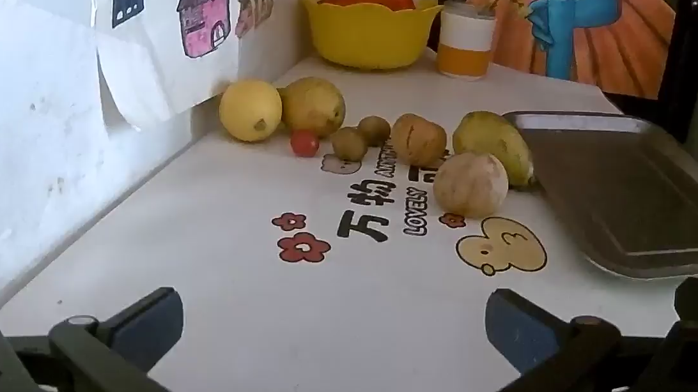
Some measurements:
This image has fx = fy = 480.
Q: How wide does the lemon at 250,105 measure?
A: 5.4 centimeters
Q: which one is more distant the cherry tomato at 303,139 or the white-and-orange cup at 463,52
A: the white-and-orange cup
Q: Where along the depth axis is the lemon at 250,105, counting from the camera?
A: 39.5 centimeters
